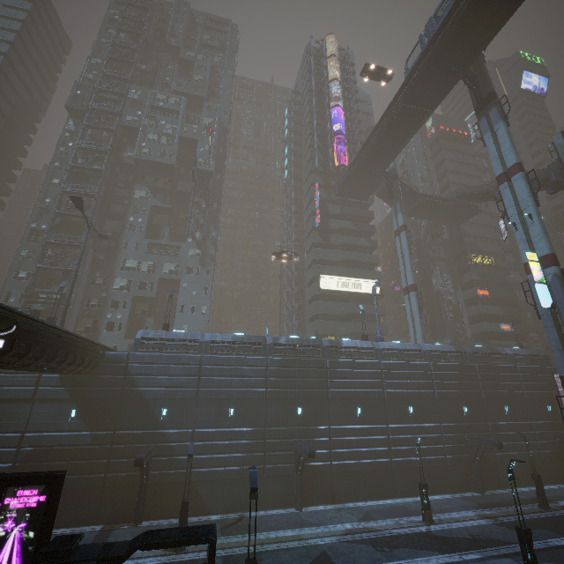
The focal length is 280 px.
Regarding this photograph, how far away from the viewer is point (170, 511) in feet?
69.8

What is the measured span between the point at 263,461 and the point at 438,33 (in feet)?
142

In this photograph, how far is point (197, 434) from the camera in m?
23.2

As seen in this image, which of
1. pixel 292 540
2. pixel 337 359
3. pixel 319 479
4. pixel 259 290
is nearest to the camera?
pixel 292 540

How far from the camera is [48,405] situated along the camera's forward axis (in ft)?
71.1

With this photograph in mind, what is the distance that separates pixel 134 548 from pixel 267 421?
15408mm

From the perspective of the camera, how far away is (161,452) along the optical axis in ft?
72.8

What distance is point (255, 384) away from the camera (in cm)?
2556

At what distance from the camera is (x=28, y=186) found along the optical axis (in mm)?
71500

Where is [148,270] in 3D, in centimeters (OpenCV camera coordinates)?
(-1941, -160, 4100)

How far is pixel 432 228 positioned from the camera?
52844 mm

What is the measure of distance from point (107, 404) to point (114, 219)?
29.5 meters

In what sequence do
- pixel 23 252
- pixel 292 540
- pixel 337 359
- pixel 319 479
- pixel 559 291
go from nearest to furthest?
pixel 292 540, pixel 559 291, pixel 319 479, pixel 337 359, pixel 23 252

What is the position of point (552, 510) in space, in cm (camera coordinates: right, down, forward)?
(2216, 1877, 2314)

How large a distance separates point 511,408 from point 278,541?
1146 inches

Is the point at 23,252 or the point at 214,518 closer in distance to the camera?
the point at 214,518

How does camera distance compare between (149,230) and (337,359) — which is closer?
(337,359)

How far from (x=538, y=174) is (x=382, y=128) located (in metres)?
19.8

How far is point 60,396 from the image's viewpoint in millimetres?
21875

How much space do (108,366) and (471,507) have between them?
106 feet

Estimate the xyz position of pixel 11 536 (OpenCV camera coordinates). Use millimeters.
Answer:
(-9660, 9093, 10086)

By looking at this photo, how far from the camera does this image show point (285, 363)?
88.2 ft
